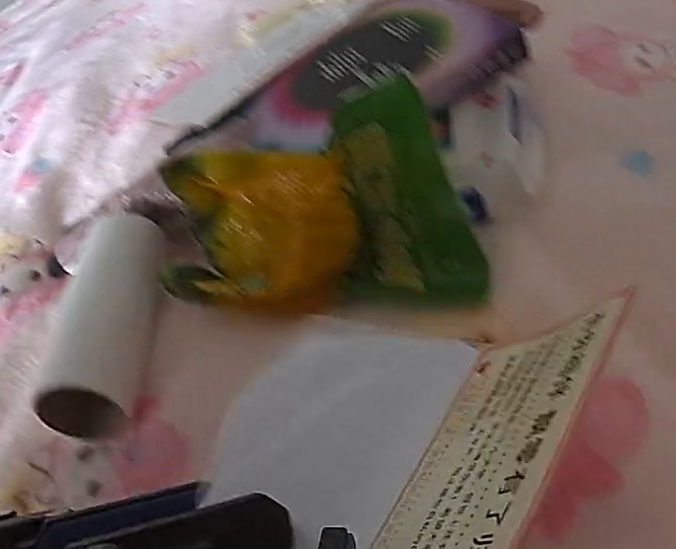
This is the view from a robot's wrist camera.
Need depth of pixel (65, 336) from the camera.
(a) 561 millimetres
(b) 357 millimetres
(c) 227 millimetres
(c)
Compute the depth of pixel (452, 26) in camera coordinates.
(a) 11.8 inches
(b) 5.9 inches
(a)
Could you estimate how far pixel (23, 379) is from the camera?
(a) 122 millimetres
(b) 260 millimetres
(b)
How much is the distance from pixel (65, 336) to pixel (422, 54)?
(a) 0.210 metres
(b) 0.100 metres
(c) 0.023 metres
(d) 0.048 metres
(a)
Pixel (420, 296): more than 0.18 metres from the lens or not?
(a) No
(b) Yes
(b)
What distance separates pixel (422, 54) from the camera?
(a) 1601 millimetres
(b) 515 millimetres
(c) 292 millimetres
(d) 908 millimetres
(c)
